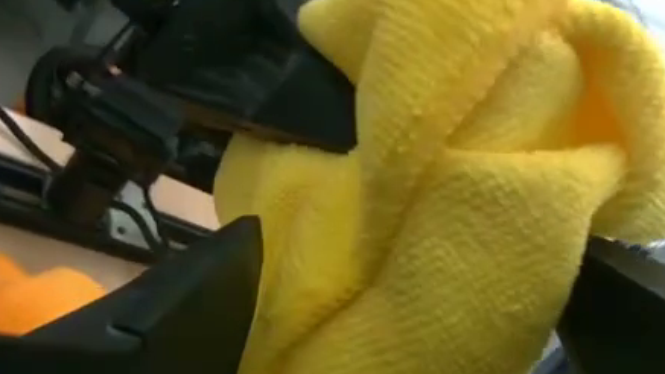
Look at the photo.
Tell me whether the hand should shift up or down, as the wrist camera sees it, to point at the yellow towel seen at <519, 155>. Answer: Up.
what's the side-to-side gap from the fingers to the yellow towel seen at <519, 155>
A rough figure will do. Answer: 2 centimeters to the right.
